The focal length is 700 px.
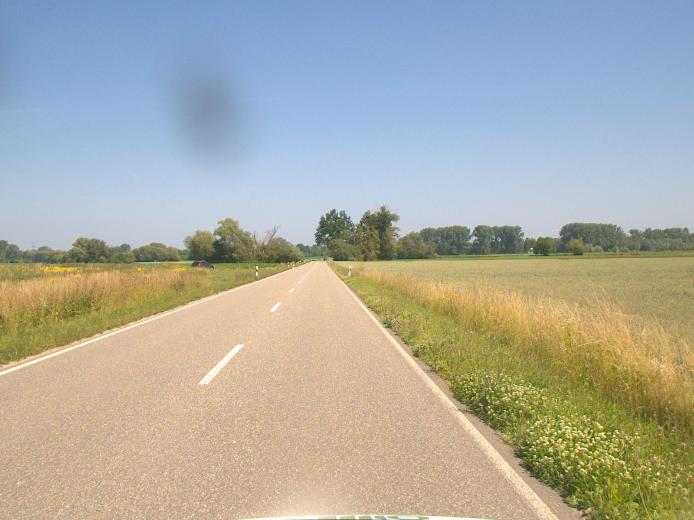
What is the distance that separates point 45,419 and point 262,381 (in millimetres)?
2813

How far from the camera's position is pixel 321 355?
36.8 ft

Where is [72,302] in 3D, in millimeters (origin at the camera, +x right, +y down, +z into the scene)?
(-7298, 1081, 18513)

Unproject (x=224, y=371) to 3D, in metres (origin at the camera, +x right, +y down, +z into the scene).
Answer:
(-1.67, 1.45, 9.53)

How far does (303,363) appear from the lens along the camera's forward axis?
1033cm

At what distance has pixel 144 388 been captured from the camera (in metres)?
8.32

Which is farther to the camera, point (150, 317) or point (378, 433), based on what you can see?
point (150, 317)

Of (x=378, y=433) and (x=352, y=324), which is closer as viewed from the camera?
(x=378, y=433)

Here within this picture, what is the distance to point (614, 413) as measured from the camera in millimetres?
6055

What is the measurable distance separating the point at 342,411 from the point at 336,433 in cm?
87

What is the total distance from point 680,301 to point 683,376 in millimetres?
23330

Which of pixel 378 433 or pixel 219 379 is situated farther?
pixel 219 379

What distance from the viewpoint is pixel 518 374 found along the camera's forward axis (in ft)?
25.1

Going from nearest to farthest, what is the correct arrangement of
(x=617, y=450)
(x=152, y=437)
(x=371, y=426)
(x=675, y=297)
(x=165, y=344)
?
(x=617, y=450), (x=152, y=437), (x=371, y=426), (x=165, y=344), (x=675, y=297)

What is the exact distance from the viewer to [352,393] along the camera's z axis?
8038mm

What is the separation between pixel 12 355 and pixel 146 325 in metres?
5.70

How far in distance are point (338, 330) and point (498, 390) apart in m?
8.30

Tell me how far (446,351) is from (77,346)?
21.6 ft

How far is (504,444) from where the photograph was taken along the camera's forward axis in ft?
19.3

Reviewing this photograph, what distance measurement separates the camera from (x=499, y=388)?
23.0 ft

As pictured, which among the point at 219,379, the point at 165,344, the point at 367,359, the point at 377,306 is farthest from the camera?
the point at 377,306

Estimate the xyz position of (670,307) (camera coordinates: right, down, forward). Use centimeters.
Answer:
(1241, 173, 2710)

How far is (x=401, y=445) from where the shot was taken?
19.1 feet
